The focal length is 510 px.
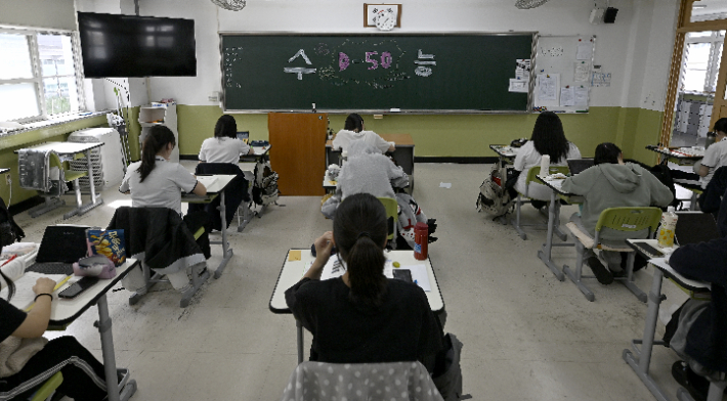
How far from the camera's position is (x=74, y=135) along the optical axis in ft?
20.7

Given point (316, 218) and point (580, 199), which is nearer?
point (580, 199)

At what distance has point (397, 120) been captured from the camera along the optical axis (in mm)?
8031

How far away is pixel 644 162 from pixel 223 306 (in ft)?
22.3

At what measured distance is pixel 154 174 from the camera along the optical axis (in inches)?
132

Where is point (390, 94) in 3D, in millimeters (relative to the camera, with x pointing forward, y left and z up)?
(7836, -415, 1621)

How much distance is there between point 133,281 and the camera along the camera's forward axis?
347 centimetres

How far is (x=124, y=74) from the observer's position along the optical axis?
6367mm

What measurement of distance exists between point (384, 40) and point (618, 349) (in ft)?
18.8

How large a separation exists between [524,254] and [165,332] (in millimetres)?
3023

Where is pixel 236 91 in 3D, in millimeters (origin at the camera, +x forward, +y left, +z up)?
(7836, 1950, 1668)

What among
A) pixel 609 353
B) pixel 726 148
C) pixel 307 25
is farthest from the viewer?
pixel 307 25

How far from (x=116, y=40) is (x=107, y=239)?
4.74m

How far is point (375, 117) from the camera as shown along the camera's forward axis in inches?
313

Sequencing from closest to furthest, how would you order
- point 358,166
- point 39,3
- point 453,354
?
point 453,354, point 358,166, point 39,3

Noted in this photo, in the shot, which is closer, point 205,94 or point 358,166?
point 358,166

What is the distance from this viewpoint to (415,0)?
751 cm

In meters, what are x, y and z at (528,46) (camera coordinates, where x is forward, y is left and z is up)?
(7.65, -2.47, 2.30)

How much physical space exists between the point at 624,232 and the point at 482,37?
4876 mm

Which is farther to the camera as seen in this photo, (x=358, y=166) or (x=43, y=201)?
(x=43, y=201)

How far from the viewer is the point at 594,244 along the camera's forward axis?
3.58 m

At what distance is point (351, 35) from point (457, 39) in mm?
1571

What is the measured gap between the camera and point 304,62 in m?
7.69
